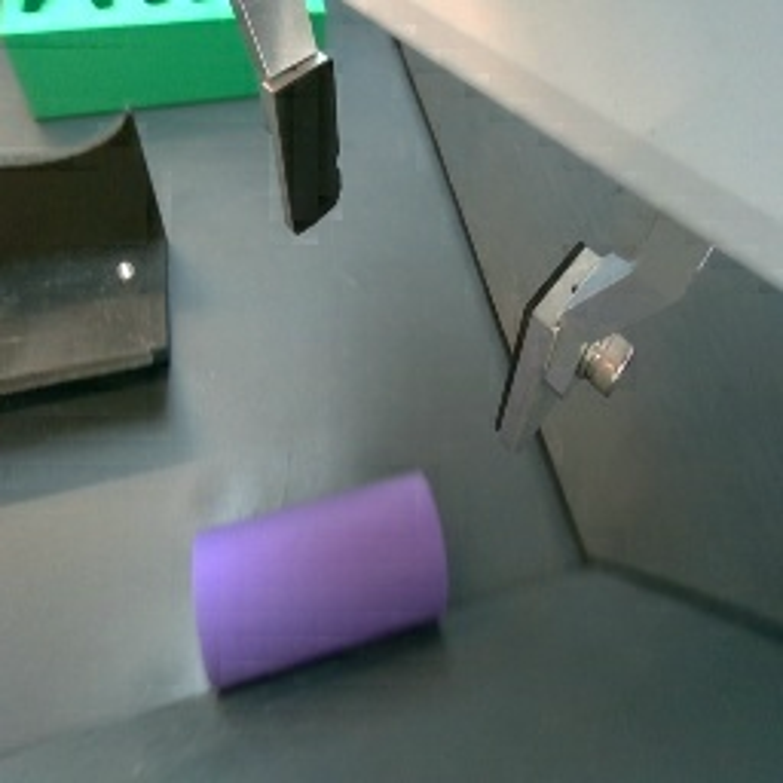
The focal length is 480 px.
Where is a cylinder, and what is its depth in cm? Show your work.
Position in the image: (285, 588)
Endpoints: (197, 614), (441, 547)
Size in pixels = sqrt((441 - 197)^2 + (614 - 547)^2) = 253 px
True size ≈ 9.8 cm
Depth = focal length * true size / size in pixels = 480 * 9.8 / 253 = 18.6 cm
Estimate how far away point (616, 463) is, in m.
0.24
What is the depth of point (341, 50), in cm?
44.3
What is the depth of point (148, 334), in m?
0.28
